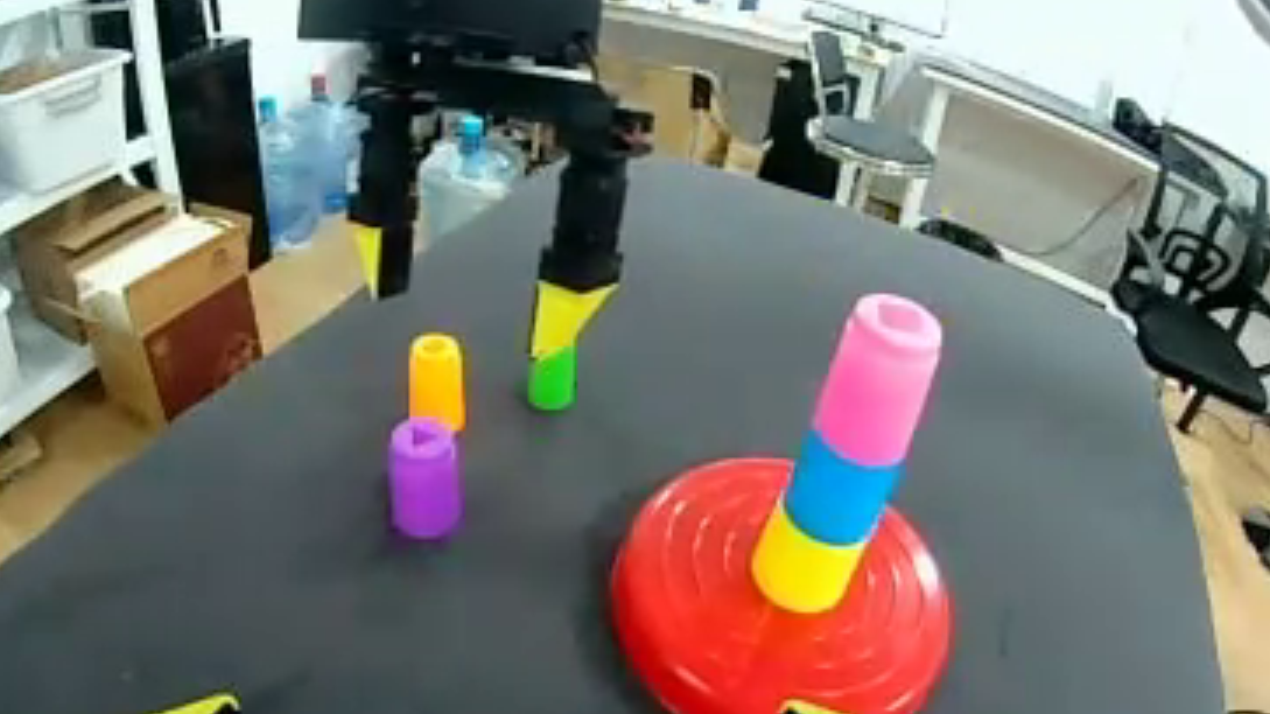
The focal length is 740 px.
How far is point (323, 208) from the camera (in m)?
2.302
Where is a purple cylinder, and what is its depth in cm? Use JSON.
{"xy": [425, 449], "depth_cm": 35.3}
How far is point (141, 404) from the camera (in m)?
1.434
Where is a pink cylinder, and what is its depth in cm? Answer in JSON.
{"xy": [876, 393], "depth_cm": 25.4}
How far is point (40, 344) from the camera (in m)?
1.441
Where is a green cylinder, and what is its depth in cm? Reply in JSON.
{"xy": [547, 376], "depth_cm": 45.3}
